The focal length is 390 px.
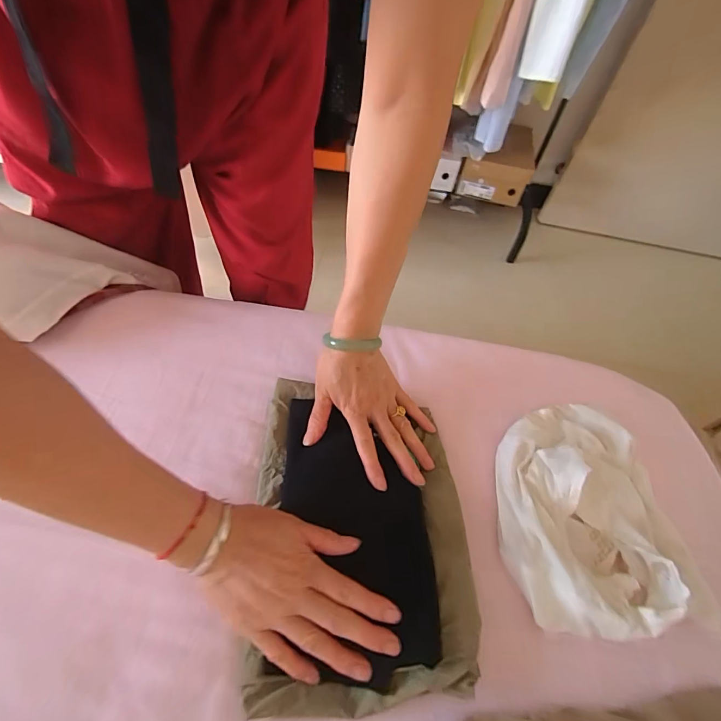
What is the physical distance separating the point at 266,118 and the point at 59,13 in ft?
0.63

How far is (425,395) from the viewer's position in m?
0.49

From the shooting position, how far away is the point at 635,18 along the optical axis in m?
1.07

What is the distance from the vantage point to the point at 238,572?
0.977 feet

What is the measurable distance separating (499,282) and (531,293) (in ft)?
0.58

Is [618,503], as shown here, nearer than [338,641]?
No

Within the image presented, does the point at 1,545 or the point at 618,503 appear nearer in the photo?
the point at 1,545

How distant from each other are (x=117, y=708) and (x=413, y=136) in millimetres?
491

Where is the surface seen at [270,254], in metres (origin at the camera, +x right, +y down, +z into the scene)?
(-0.124, -0.144, 0.533)

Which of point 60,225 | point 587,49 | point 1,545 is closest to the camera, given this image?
point 1,545

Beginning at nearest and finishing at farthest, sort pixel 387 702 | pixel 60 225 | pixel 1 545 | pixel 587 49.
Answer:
pixel 387 702, pixel 1 545, pixel 60 225, pixel 587 49

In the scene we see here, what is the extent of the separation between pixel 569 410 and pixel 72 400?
482mm

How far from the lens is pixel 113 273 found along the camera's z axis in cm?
52.0

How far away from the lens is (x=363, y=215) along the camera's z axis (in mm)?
367

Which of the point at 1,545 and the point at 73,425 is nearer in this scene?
the point at 73,425

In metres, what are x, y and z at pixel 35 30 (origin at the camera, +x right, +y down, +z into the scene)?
(-0.287, -0.291, 0.340)

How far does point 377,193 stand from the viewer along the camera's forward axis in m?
0.35

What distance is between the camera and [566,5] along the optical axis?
2.675ft

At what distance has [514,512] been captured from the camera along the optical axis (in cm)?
37.9

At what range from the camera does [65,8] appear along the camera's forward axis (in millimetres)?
338

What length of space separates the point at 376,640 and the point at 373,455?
154 mm

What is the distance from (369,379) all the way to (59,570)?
0.33 m

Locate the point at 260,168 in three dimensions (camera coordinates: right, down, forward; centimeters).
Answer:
(-12.1, -23.2, 47.1)
